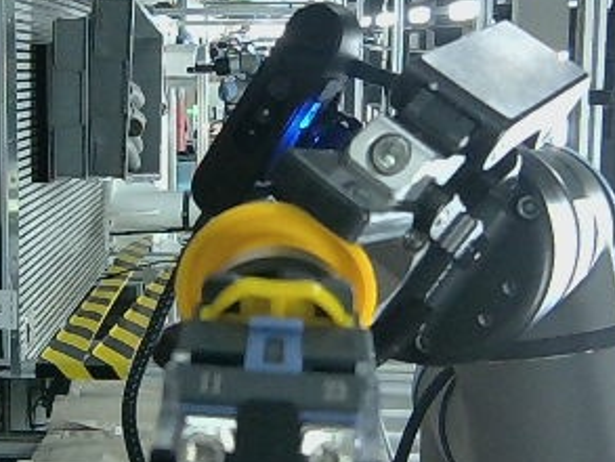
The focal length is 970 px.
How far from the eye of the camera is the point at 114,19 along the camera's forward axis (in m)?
2.099

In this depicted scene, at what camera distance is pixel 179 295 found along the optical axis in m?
0.277

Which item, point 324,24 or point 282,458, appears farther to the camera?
point 324,24

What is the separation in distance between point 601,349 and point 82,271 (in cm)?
239.5

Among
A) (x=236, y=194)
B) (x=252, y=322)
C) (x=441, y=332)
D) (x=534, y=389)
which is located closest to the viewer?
(x=252, y=322)

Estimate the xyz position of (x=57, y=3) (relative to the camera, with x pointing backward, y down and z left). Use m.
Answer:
(-2.226, -0.537, 0.587)

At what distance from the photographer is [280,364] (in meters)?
0.229

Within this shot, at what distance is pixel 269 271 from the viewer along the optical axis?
0.261 m

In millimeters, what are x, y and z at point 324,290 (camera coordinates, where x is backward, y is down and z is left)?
(-253, 15, -4)

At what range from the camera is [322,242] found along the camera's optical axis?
26.3cm

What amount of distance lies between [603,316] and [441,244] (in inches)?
5.95

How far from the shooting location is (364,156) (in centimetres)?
25.9

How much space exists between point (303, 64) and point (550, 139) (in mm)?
102

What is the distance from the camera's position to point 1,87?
6.082 ft

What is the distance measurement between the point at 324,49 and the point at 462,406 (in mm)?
188

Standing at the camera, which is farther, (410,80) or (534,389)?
(534,389)

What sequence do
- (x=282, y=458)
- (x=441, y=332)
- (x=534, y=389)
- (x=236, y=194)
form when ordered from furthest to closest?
(x=534, y=389) > (x=236, y=194) > (x=441, y=332) > (x=282, y=458)

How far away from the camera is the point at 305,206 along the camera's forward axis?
0.265 m

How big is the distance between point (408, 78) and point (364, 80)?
75 mm

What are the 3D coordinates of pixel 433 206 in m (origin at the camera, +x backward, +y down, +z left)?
(-0.279, -0.007, -0.035)

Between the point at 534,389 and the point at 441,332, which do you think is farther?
the point at 534,389

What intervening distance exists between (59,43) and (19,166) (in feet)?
1.021

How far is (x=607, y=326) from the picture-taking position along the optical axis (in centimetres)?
42.2
